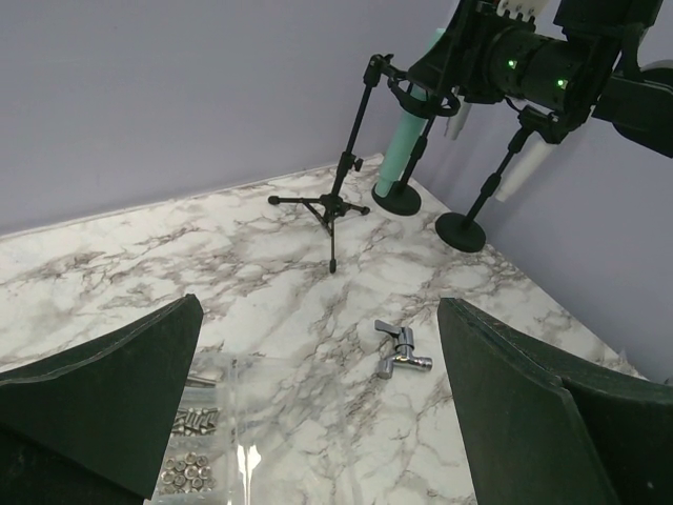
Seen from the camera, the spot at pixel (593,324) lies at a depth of 79.8 cm.
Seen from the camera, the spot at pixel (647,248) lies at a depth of 69.3 cm.
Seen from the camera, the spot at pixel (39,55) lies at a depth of 45.9 cm.
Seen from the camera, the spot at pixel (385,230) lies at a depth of 80.3 cm.
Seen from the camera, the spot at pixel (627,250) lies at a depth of 71.7 cm.
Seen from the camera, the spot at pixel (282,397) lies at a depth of 51.0 cm.
